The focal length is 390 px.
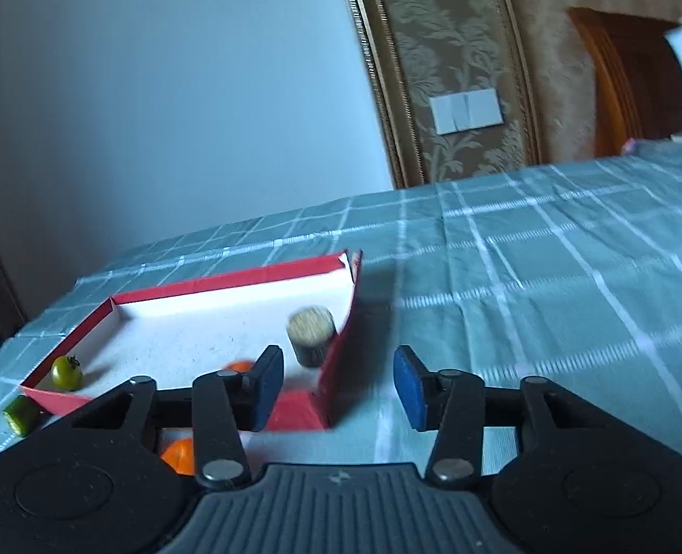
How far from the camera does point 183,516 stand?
0.05 m

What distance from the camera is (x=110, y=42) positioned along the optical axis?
733 mm

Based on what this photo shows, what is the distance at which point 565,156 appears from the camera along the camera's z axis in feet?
3.06

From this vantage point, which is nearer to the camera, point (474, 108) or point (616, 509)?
point (616, 509)

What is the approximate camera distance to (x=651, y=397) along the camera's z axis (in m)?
0.16

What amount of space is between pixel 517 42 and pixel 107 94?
40.40 inches

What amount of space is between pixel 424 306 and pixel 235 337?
169 millimetres

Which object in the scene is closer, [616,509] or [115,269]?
[616,509]

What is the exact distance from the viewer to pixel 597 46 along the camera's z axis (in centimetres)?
73.5

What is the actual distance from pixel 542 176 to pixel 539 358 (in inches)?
16.72

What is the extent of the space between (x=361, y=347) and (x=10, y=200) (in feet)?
3.81

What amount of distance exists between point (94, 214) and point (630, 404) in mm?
1125

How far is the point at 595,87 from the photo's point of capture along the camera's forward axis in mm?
810

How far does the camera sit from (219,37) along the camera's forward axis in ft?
2.51

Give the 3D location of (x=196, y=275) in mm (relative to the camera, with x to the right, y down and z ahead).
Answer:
(-204, -1, 531)

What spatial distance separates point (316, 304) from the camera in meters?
0.36

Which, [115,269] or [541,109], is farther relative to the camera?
[541,109]

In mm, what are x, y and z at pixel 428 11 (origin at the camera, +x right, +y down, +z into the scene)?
(199, -594, 723)

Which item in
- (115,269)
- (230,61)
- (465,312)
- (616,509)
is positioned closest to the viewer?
(616,509)

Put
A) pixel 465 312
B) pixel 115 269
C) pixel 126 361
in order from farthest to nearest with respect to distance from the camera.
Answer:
pixel 115 269 → pixel 126 361 → pixel 465 312

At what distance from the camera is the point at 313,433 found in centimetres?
22.4

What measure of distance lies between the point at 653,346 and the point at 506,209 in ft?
0.98

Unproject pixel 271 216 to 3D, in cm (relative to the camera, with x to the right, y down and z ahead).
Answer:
(-12.9, -11.1, 71.2)
